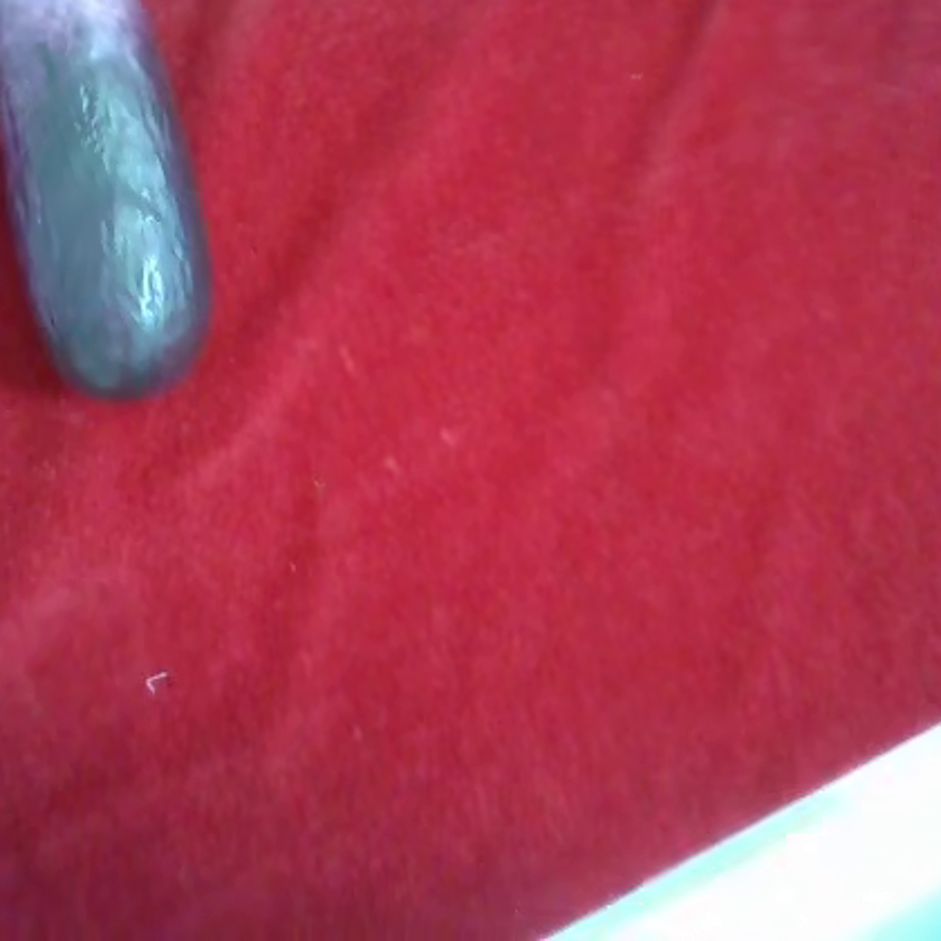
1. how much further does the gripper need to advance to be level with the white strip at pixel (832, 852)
Projected onto the approach axis, the distance from the fingertips to the white strip at pixel (832, 852) comes to 20.4 cm.
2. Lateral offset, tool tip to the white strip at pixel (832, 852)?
Seen from the wrist camera, the white strip at pixel (832, 852) is offset from the fingertips by 11.0 cm right.
